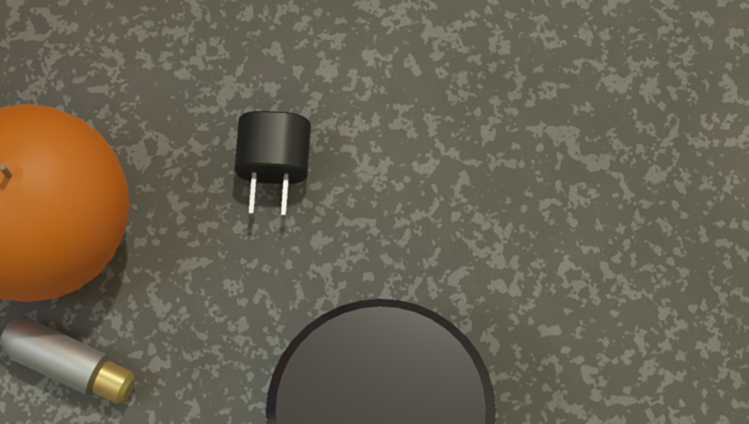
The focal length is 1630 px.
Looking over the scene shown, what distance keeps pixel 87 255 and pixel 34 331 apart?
45 millimetres

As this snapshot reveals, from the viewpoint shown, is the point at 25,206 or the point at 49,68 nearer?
the point at 25,206

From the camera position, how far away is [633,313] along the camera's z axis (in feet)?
2.107

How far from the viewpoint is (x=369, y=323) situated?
606mm

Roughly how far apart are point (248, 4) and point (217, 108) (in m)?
0.047

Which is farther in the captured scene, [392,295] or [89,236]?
[392,295]

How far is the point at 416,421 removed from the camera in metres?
0.596

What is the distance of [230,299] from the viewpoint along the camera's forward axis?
0.646 m

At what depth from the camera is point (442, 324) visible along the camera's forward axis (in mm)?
607

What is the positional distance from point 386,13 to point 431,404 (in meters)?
0.174

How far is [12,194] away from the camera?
0.587 metres

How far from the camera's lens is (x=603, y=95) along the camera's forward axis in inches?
26.31

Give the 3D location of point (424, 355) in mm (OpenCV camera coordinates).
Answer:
(18, 53, 603)

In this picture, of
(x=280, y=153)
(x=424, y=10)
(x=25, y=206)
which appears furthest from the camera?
(x=424, y=10)

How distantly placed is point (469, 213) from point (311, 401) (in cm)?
10.8

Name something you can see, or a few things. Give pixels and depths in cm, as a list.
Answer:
- plug (66,360): 62.2 cm

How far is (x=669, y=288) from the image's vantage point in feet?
2.116

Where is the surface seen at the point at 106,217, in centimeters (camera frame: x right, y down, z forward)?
(-9.9, 0.2, 60.4)
